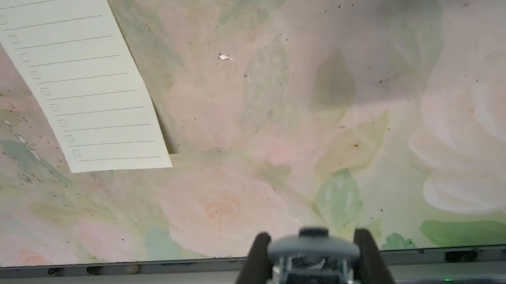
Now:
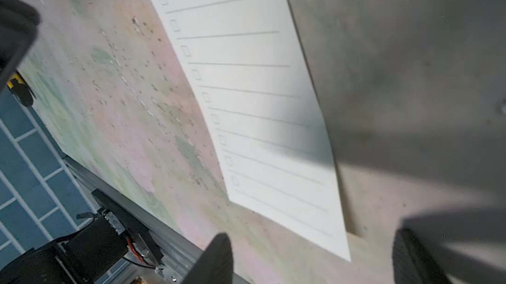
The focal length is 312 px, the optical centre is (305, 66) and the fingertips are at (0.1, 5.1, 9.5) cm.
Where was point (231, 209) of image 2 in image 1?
[70, 189]
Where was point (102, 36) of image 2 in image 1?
out of view
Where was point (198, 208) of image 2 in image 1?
[26, 211]
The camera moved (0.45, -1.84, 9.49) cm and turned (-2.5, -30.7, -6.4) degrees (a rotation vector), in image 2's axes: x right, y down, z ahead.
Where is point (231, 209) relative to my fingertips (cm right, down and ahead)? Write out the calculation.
Same point in image 1: (70, 189)
Lens distortion: small
Without the rotation = (70, 189) rotated by (2.5, 30.7, 6.4) degrees = (263, 137)
Parallax in y = 137 - 209 = -72 px
Pixels from centre = 137 - 66 = 71 px
Depth = (focal length * move down - pixels from centre * move ahead) / parallax = (312 * (-1.84) - 71 * 9.49) / (-72) = (-574.08 - 673.79) / (-72) = -1247.87 / (-72) = 17.3 cm
Right of the camera ~ -4.1 cm
Down from the camera ~ 7.5 cm
From the fingertips = (right, down, depth) - fingertips = (-4.1, 7.5, 17.3) - (0.1, 5.1, 9.5) = (-4.2, 2.4, 7.8) cm
Would the fingertips close on that exact spot? no
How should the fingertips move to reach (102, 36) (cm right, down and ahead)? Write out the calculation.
Same point in image 1: out of view, so can't triangulate
Depth ~ 17.4 cm
Right of the camera = (x - centre x) * depth / focal length = (102 - 305) * 17.4 / 312 = -11.3 cm
Down from the camera = (y - centre y) * depth / focal length = (36 - 66) * 17.4 / 312 = -1.7 cm
From the fingertips = (right, down, depth) - fingertips = (-11.3, -1.7, 17.4) - (0.1, 5.1, 9.5) = (-11.4, -6.8, 7.9) cm
Would the fingertips close on that exact spot? no
